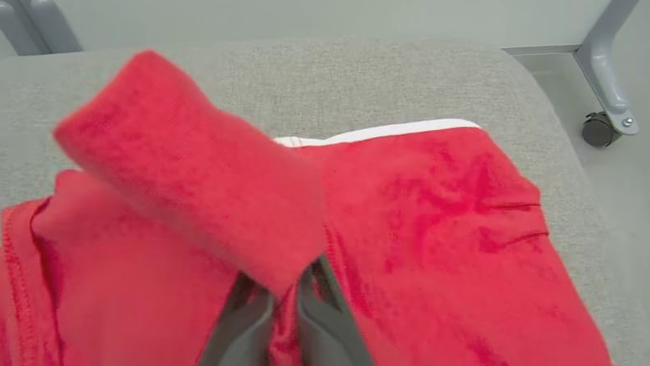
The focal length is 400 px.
Prompt: Does pixel (485, 287) fall at a range of less than 36 centimeters from the camera? Write 1 for yes and 0 for no.
Response: 1

Prompt: Does pixel (94, 21) fall at a range of less than 30 centimeters from the camera? Write 1 for yes and 0 for no.
Response: 0

Prompt: Does pixel (553, 162) fall at a range of less than 50 centimeters from the camera? Write 1 for yes and 0 for no.
Response: 1

Prompt: Does pixel (563, 350) fall at a range of less than 37 centimeters from the camera? Write 1 for yes and 0 for no.
Response: 1

Prompt: Does pixel (531, 101) fall at a range of less than 23 centimeters from the camera? Write 1 for yes and 0 for no.
Response: 0

Prompt: Does pixel (281, 9) fall at a range of less than 89 centimeters from the camera? Write 1 for yes and 0 for no.
Response: 1

